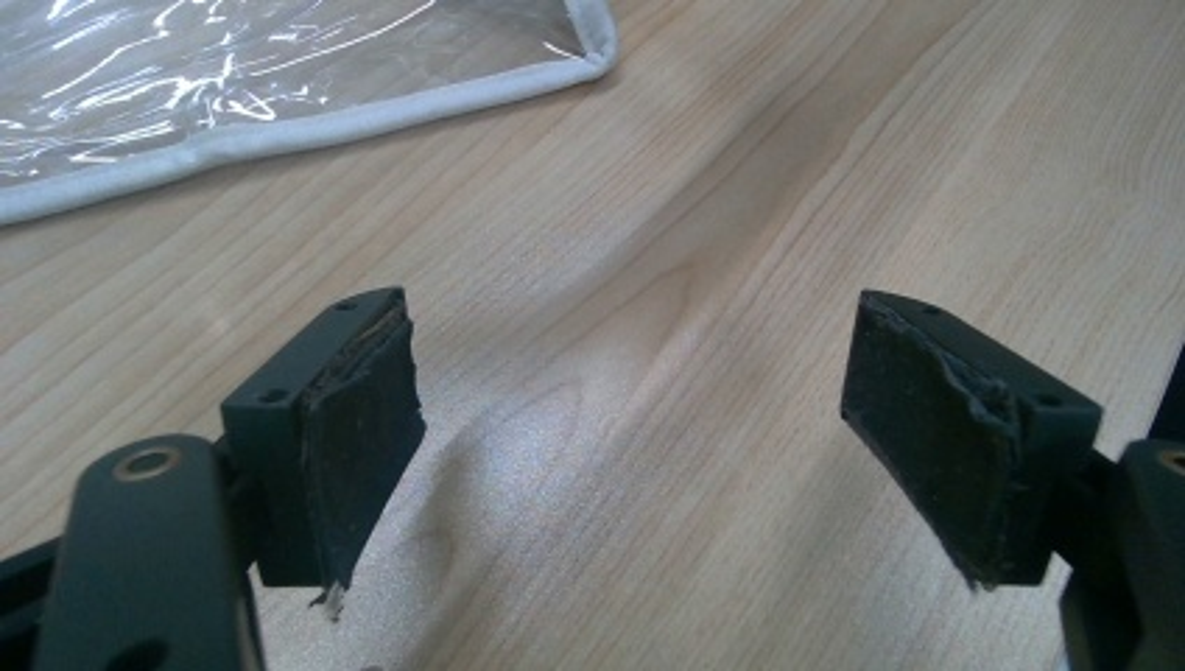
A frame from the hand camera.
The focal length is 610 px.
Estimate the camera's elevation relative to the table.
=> The camera is at 4.9 in.
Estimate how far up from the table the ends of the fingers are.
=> I'd estimate 0.9 in.
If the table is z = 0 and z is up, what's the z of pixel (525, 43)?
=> Its height is 0.0 in.
